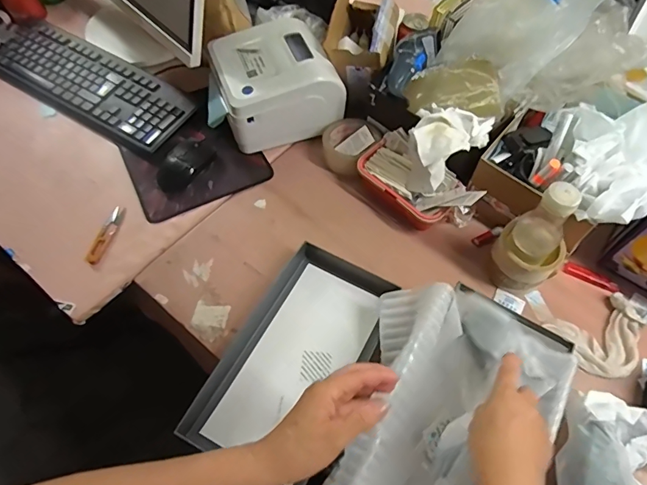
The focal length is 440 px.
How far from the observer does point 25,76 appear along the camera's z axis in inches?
32.65

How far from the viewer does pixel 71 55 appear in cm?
85.3

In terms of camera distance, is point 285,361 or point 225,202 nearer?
point 285,361

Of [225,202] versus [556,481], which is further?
[225,202]

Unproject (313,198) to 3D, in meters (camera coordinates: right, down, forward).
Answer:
(-0.016, -0.075, 0.743)

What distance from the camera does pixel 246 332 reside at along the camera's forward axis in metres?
0.60

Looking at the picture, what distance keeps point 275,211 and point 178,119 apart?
0.817 feet

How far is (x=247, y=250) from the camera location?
2.271 feet

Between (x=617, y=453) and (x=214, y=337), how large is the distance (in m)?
0.51

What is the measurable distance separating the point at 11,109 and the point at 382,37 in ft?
2.18

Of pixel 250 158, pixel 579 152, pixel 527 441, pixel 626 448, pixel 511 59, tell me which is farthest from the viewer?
pixel 250 158

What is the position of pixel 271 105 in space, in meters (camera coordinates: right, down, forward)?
(-0.081, -0.218, 0.694)

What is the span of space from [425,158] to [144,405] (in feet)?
4.06

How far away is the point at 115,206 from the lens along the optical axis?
0.72 m

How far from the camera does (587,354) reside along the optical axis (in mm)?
590

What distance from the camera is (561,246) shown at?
58.4cm

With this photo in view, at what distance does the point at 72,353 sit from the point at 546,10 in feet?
4.85

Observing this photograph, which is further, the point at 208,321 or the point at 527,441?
the point at 208,321

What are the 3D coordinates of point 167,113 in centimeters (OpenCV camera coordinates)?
(-27.7, -23.2, 79.0)

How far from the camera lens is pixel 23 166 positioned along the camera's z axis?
761 millimetres

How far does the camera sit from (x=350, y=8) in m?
0.78

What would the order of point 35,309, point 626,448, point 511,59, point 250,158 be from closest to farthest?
point 626,448 < point 511,59 < point 250,158 < point 35,309
